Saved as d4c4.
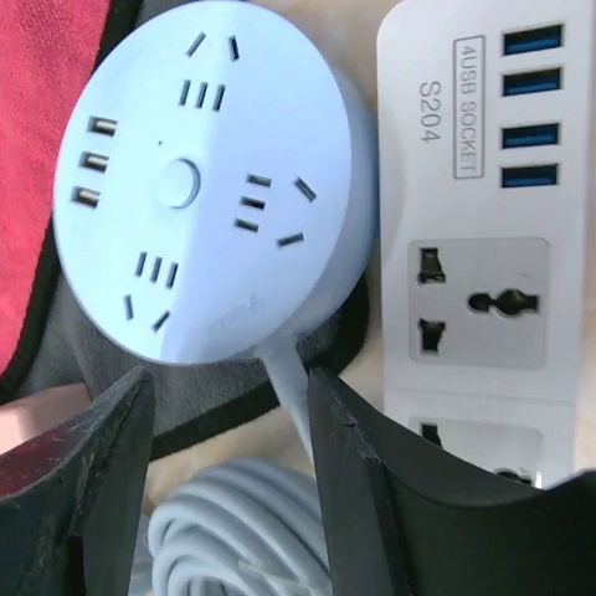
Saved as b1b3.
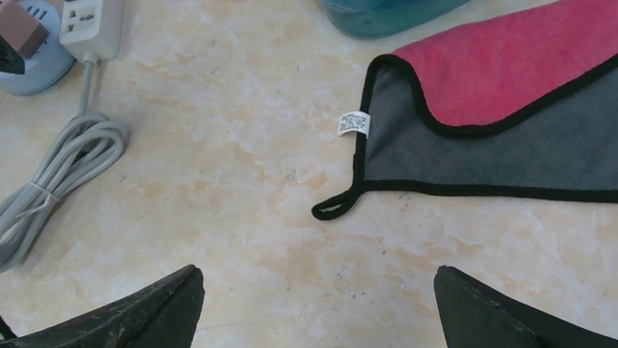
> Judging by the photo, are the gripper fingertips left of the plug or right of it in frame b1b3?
right
